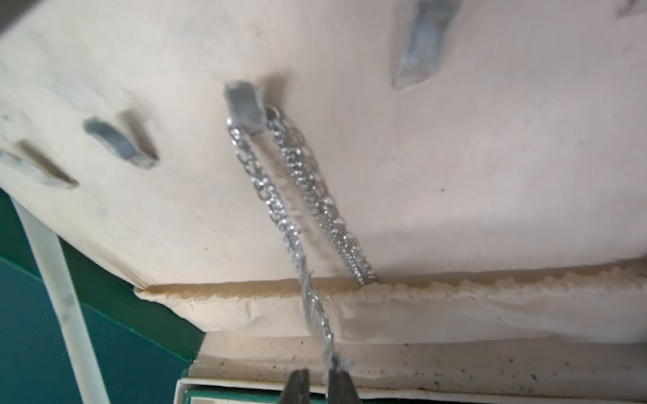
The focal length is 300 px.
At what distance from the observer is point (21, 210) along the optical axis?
0.311 feet

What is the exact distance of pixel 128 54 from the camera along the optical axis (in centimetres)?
5.9

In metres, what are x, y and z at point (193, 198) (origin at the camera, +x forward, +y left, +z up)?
(0.090, 0.040, 0.001)

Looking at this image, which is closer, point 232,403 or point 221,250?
point 221,250

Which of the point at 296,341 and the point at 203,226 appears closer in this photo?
the point at 203,226

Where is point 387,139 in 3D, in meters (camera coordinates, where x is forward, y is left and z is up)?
(0.070, -0.014, 0.013)

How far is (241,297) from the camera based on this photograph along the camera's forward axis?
132 mm

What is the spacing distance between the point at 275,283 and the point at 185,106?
8.3cm

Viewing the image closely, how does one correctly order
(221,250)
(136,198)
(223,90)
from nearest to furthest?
1. (223,90)
2. (136,198)
3. (221,250)

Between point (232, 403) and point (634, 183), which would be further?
point (232, 403)

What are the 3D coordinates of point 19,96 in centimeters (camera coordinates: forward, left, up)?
(6.5, 6.9, 2.2)

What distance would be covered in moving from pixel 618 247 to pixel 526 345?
61 mm

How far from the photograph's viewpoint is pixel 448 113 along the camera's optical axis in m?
0.07

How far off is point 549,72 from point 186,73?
69mm

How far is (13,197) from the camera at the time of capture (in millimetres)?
92

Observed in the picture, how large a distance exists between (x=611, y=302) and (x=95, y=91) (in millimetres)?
158

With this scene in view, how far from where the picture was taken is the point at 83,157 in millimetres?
77

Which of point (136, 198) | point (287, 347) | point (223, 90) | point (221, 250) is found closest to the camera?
point (223, 90)

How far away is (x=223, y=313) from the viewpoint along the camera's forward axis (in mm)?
149

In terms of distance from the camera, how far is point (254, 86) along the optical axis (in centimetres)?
6.3

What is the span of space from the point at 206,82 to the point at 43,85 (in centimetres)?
3.7

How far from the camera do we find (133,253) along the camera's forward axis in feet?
0.38

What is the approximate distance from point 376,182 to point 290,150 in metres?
0.02
